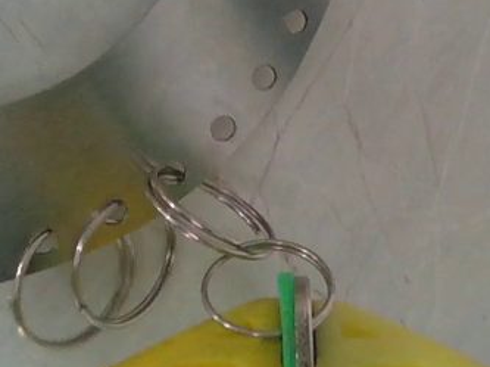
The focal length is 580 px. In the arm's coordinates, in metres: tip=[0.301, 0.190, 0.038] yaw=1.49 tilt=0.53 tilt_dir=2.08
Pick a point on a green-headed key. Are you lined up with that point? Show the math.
Green-headed key: pixel (292, 322)
Going straight down, the gripper lands at: (239, 270)
Offset right in the picture ≈ -0.008 m (as if seen from straight overhead; perspective puts the point's pixel right of the landing spot)
Offset up in the picture ≈ 0.012 m (as if seen from straight overhead; perspective puts the point's pixel below the landing spot)
Picture right, in the arm's axes = (cos(yaw), sin(yaw)) = (cos(1.49), sin(1.49)) = (0.081, 0.997)
Picture up, in the arm's axes = (-sin(yaw), cos(yaw)) = (-0.997, 0.081)
Move = offset right * picture right + offset up * picture up = -0.008 * (0.081, 0.997) + 0.012 * (-0.997, 0.081) = (-0.013, -0.007) m
New position = tip + move = (0.301, 0.190) + (-0.013, -0.007) = (0.288, 0.183) m
Length of the move = sqrt((-0.013)^2 + (-0.007)^2) = 0.015 m
Lined up (within 0.02 m)? 0.015 < 0.02, so yes
